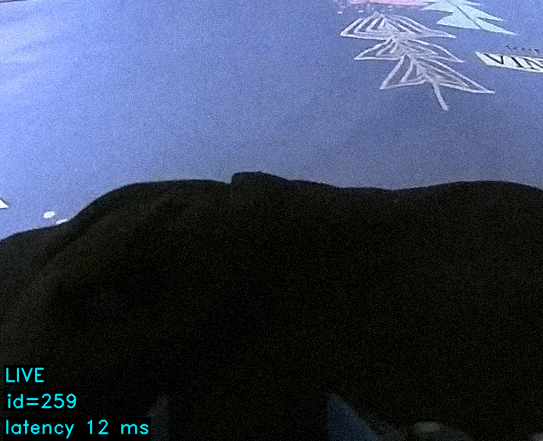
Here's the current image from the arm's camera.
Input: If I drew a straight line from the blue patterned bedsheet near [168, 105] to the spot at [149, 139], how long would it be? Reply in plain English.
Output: approx 0.042 m
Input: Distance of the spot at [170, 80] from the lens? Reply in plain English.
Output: About 0.336 m.
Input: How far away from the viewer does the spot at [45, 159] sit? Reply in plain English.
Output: The depth is 0.260 m.
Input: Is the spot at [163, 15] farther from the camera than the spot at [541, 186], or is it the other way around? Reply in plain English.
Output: It would be the spot at [163, 15].
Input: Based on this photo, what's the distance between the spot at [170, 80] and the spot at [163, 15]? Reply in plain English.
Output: Best guess: 0.168 m.
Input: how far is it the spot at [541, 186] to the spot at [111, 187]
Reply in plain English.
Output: It comes to 0.201 m.
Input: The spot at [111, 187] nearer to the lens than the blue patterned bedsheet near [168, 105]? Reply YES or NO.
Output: YES
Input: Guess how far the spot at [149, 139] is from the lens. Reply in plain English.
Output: Somewhere near 0.272 m.
